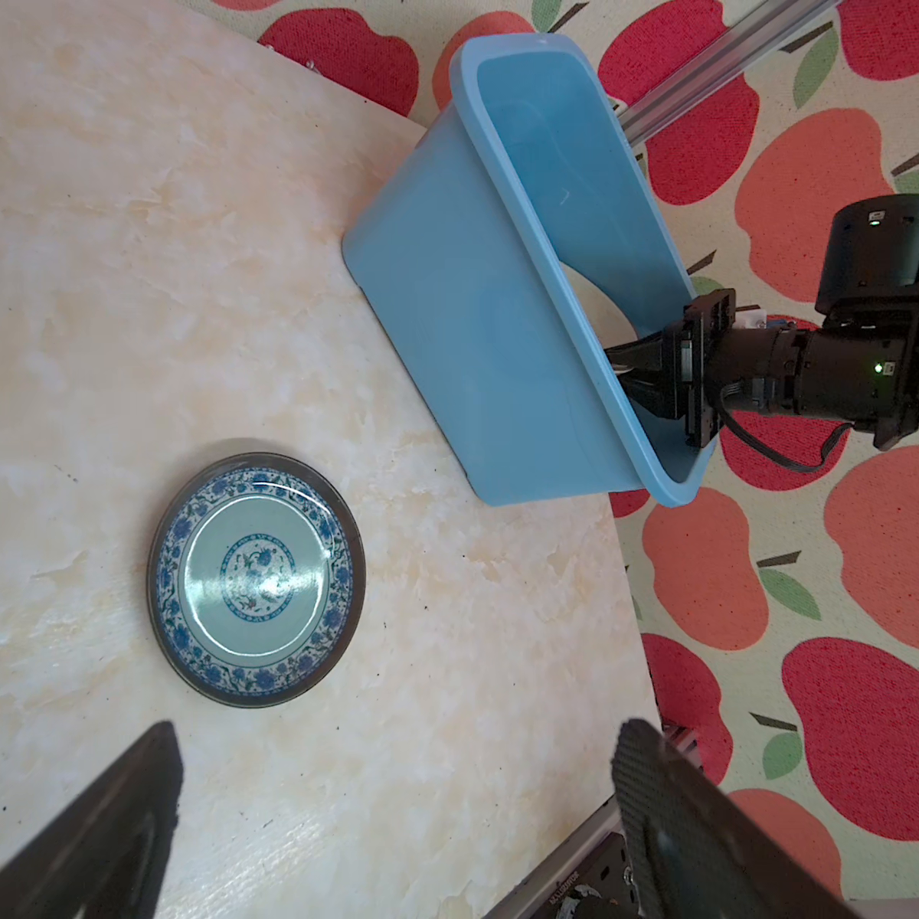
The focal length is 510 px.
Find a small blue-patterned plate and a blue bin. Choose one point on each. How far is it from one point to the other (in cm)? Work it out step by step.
Small blue-patterned plate: pixel (256, 572), depth ~ 34.6 cm
Blue bin: pixel (516, 193), depth ~ 32.0 cm
Gap across the image ~ 28.3 cm
Depth gap = 34.6 - 32.0 = 2.6 cm
Straight-line distance = sqrt(gap across the image**2 + depth gap**2) = sqrt(28.3**2 + 2.6**2) = 28.4 cm
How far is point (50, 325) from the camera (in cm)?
30.4
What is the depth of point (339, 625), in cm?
36.8
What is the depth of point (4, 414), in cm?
28.1
